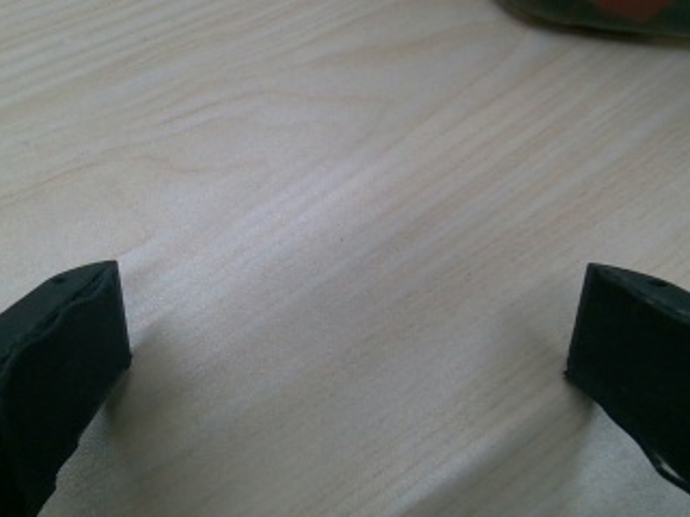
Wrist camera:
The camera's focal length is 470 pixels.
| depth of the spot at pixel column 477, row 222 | 0.115 metres |
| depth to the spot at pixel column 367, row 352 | 0.099 metres |
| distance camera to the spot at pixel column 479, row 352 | 0.101 metres |
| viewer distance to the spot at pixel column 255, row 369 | 0.095 metres |
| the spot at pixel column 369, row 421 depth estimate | 0.093 metres |
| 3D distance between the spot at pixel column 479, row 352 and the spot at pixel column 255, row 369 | 0.047 metres |
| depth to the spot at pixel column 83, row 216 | 0.109 metres |
